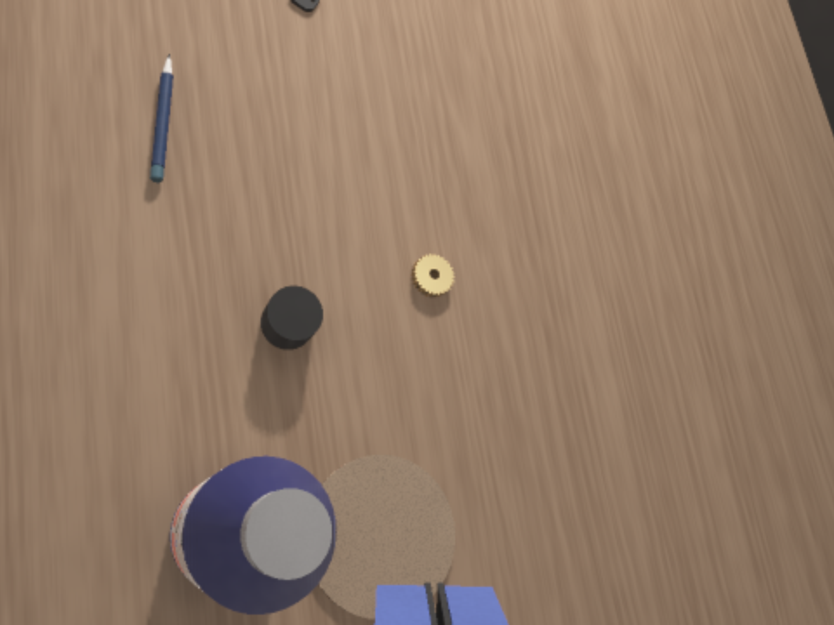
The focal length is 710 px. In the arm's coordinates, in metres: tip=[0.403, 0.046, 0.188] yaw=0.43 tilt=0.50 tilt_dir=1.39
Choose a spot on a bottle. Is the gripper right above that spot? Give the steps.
Bottle: pixel (268, 535)
Where the gripper would land: (264, 566)
Offset right in the image ≈ 0.001 m
Offset up in the image ≈ 0.011 m
Image right, in the arm's axes = (cos(yaw), sin(yaw)) = (cos(0.43), sin(0.43)) = (0.909, 0.417)
Image up, in the arm's axes = (-sin(yaw), cos(yaw)) = (-0.417, 0.909)
Move = offset right × image right + offset up × image up = 0.001 × (0.909, 0.417) + 0.011 × (-0.417, 0.909) = (-0.004, 0.010) m
Goal = tip + move = (0.403, 0.046) + (-0.004, 0.010) = (0.399, 0.056) m
Distance to move = √((-0.004)² + 0.010²) = 0.011 m
Lined up (within 0.02 m)? 0.011 < 0.02, so yes
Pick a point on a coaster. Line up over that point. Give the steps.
Coaster: pixel (386, 530)
Where the gripper would land: (264, 566)
Offset right in the image ≈ 0.102 m
Offset up in the image ≈ 0.015 m
Image right, in the arm's axes = (cos(yaw), sin(yaw)) = (cos(0.43), sin(0.43)) = (0.909, 0.417)
Image up, in the arm's axes = (-sin(yaw), cos(yaw)) = (-0.417, 0.909)
Move = offset right × image right + offset up × image up = 0.102 × (0.909, 0.417) + 0.015 × (-0.417, 0.909) = (0.086, 0.056) m
Goal = tip + move = (0.403, 0.046) + (0.086, 0.056) = (0.489, 0.102) m
Distance to move = √(0.086² + 0.056²) = 0.103 m
Lined up before moving (within 0.02 m)? 0.103 ≥ 0.02, so no
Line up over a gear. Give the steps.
Gear: pixel (426, 280)
Where the gripper would land: (264, 566)
Offset right in the image ≈ 0.127 m
Offset up in the image ≈ 0.178 m
Image right, in the arm's axes = (cos(yaw), sin(yaw)) = (cos(0.43), sin(0.43)) = (0.909, 0.417)
Image up, in the arm's axes = (-sin(yaw), cos(yaw)) = (-0.417, 0.909)
Move = offset right × image right + offset up × image up = 0.127 × (0.909, 0.417) + 0.178 × (-0.417, 0.909) = (0.041, 0.215) m
Goal = tip + move = (0.403, 0.046) + (0.041, 0.215) = (0.444, 0.261) m
Distance to move = √(0.041² + 0.215²) = 0.219 m
Lined up before moving (within 0.02 m)? 0.219 ≥ 0.02, so no
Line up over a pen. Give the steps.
Pen: pixel (162, 124)
Where the gripper would land: (264, 566)
Offset right in the image ≈ -0.056 m
Offset up in the image ≈ 0.260 m
Image right, in the arm's axes = (cos(yaw), sin(yaw)) = (cos(0.43), sin(0.43)) = (0.909, 0.417)
Image up, in the arm's axes = (-sin(yaw), cos(yaw)) = (-0.417, 0.909)
Move = offset right × image right + offset up × image up = -0.056 × (0.909, 0.417) + 0.260 × (-0.417, 0.909) = (-0.159, 0.213) m
Goal = tip + move = (0.403, 0.046) + (-0.159, 0.213) = (0.244, 0.259) m
Distance to move = √((-0.159)² + 0.213²) = 0.266 m
Lined up before moving (within 0.02 m)? 0.266 ≥ 0.02, so no
